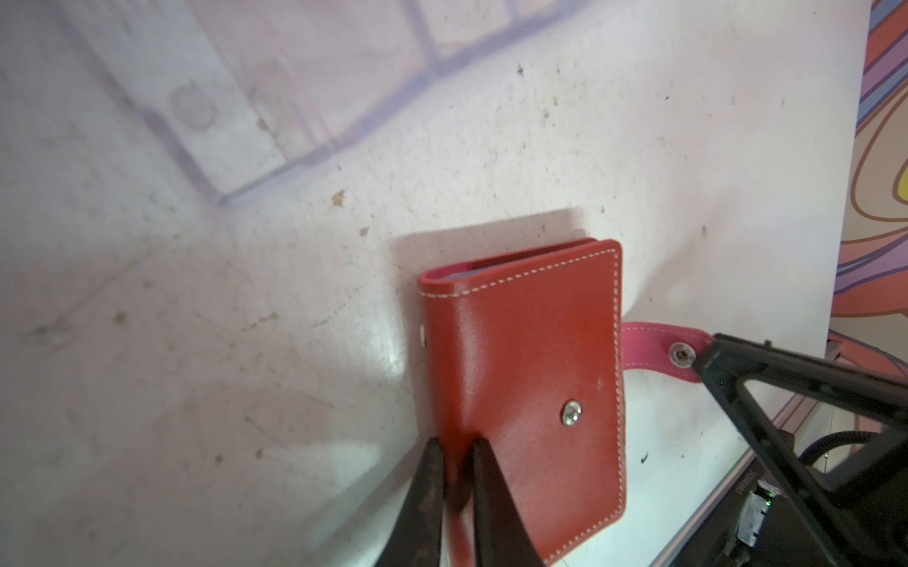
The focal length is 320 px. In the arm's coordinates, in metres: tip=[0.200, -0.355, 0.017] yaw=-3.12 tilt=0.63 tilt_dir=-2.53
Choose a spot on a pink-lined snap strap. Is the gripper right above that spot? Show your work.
Pink-lined snap strap: at (648, 348)
Going straight down, the gripper lands at: (455, 462)
Offset right in the image ≈ 0.089 m
Offset up in the image ≈ 0.018 m
Image right, in the arm's axes = (cos(yaw), sin(yaw)) = (cos(-3.12), sin(-3.12)) = (-1.000, -0.022)
Image up, in the arm's axes = (-sin(yaw), cos(yaw)) = (0.022, -1.000)
Move = offset right * image right + offset up * image up = 0.089 * (-1.000, -0.022) + 0.018 * (0.022, -1.000) = (-0.089, -0.020) m
Target = tip + move = (0.200, -0.355) + (-0.089, -0.020) = (0.111, -0.375) m
Length of the move = sqrt((-0.089)^2 + (-0.020)^2) = 0.091 m
Lined up (within 0.02 m)? 0.091 >= 0.02, so no
